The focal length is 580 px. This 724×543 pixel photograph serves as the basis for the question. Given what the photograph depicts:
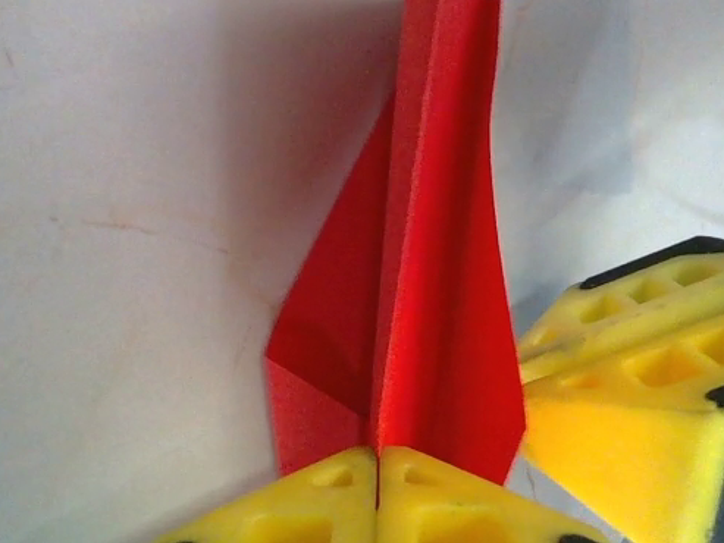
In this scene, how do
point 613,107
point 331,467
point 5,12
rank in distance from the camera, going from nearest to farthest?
point 5,12 < point 331,467 < point 613,107

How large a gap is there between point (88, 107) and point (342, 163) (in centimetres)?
4.6

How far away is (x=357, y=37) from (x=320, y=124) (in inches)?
0.73

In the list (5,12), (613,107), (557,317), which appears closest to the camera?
(5,12)

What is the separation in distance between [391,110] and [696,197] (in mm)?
302

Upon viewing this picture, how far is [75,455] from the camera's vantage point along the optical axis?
0.075m

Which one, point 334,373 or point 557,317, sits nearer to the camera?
point 334,373

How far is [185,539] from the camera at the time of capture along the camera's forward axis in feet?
0.217

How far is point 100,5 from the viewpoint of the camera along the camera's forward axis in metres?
0.070

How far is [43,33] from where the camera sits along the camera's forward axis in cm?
6.6

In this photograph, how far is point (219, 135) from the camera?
0.280 feet

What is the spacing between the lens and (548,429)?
11.3 centimetres

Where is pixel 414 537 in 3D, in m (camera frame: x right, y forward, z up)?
(0.006, 0.066, -0.030)

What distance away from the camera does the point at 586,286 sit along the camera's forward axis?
148 millimetres

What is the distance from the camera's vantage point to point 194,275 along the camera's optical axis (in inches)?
3.36

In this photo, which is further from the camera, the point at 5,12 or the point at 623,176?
the point at 623,176

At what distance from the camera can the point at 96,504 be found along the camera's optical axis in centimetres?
7.8

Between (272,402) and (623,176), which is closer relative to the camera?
(272,402)

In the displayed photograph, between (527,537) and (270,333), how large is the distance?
0.052 metres

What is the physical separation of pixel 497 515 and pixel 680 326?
2.95 inches

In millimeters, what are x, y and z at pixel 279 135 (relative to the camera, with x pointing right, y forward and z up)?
(-13, 94, 22)

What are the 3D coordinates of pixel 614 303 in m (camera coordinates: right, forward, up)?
(0.060, 0.136, -0.007)

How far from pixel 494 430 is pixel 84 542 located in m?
0.073
